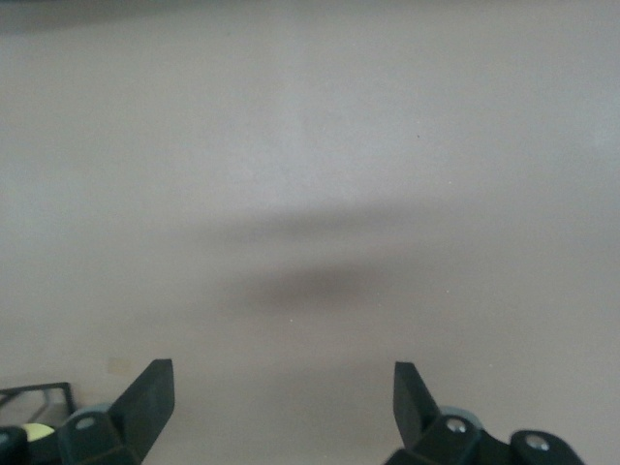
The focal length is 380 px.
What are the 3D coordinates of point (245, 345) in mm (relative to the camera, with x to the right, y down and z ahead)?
(-87, 145, 488)

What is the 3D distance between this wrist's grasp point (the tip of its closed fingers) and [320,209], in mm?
317

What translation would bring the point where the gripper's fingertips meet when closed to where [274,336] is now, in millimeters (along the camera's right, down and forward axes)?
(-38, 74, 323)

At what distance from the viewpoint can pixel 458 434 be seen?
10.1cm

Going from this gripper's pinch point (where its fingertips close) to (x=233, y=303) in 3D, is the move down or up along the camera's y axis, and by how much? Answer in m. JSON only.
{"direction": "down", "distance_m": 0.030}

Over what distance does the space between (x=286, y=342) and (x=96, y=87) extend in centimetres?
39.2

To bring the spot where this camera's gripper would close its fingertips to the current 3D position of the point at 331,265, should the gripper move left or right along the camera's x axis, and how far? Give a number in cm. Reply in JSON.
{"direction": "right", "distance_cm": 3.5}

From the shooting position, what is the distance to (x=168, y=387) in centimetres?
14.6

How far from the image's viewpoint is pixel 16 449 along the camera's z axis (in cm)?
9.8

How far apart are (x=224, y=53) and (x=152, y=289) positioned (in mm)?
304

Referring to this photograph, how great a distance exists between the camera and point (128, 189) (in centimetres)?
46.2

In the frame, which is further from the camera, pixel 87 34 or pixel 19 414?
pixel 19 414

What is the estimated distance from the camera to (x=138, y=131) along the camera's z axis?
45.4cm

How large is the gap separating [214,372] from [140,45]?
417mm

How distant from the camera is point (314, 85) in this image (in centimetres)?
44.9

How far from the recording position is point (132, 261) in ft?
1.552

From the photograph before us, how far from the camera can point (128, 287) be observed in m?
0.477

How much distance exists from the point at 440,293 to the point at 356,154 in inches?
8.13

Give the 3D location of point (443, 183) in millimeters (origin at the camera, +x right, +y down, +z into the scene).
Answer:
(162, -63, 465)

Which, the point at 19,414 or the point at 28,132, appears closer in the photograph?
the point at 28,132

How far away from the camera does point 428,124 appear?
1.495ft

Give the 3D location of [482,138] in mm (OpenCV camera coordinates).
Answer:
(210, -118, 458)

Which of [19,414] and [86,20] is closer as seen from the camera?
[86,20]

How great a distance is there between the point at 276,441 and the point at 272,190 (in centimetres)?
33.7

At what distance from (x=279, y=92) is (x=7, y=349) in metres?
0.483
